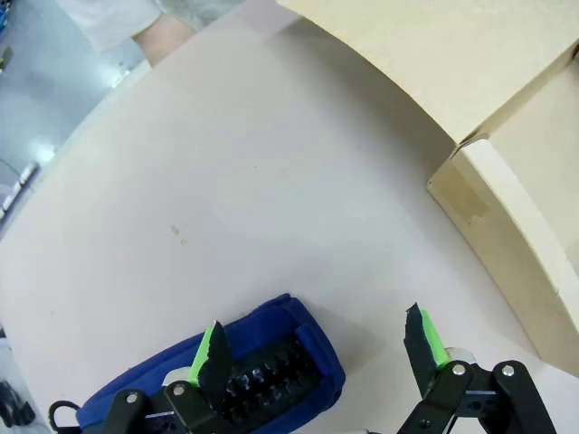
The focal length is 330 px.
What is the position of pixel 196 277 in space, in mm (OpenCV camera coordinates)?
(-76, 45, 259)

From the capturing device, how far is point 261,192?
0.26 m

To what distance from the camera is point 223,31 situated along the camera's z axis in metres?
0.29

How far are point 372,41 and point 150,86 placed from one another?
0.746 ft

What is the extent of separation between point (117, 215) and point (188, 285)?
10.0cm

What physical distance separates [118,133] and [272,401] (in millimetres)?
282

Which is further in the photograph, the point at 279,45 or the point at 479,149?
the point at 279,45

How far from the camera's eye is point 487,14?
0.552 ft

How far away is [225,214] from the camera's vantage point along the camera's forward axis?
0.26m

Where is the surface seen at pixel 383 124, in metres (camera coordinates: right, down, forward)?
(0.076, -0.080, 0.252)

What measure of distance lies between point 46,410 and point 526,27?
59.2cm

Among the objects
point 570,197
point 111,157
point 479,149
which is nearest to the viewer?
point 479,149

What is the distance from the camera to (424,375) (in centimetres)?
10.6

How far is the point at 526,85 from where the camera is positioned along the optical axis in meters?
0.15

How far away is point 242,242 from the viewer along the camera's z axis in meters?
0.26

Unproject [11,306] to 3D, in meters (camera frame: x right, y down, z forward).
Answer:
(-0.346, 0.105, 0.292)

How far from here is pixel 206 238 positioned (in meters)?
0.26

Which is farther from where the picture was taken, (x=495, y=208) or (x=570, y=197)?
(x=570, y=197)

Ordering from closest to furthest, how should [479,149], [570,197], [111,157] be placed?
[479,149], [570,197], [111,157]

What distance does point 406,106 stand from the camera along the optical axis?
0.824 feet

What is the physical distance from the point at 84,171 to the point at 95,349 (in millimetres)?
182

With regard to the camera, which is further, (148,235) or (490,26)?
(148,235)
